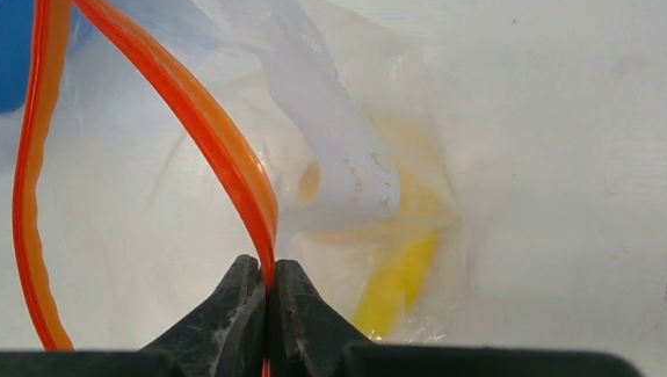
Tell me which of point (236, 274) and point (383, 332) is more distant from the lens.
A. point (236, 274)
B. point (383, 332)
B
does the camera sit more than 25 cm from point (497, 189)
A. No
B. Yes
B
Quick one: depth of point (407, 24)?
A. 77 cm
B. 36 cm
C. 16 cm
B
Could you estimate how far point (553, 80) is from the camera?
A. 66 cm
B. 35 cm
B
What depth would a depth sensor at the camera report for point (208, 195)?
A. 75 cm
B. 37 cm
B
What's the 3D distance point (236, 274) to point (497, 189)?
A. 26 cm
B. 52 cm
A
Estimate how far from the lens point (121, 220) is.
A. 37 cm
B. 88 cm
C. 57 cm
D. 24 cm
A
